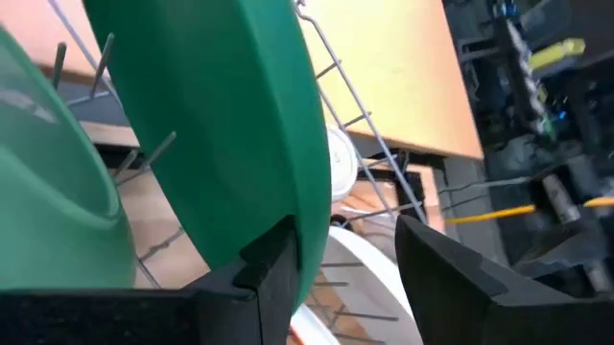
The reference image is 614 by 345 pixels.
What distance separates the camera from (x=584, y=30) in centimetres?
233.4

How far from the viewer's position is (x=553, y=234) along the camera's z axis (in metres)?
0.255

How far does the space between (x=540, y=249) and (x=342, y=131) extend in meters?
0.216

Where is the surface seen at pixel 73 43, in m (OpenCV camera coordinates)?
(-0.232, -0.130, 0.301)

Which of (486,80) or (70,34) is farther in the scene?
(486,80)

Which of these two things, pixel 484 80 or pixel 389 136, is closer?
pixel 389 136

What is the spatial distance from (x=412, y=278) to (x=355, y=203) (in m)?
0.445

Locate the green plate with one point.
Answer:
[230, 125]

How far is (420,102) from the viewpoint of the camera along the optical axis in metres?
0.833

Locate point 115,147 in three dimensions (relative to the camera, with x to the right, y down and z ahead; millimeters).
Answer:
(-183, -27, 291)

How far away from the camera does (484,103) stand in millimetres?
2571

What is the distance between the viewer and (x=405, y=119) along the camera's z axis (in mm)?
746

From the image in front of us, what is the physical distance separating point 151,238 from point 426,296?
0.294m

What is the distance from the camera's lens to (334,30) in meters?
0.638

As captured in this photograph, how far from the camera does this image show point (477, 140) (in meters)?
1.077

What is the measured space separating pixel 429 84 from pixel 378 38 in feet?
0.791

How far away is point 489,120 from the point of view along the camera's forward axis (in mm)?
2602

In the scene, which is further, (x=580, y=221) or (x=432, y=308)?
(x=580, y=221)
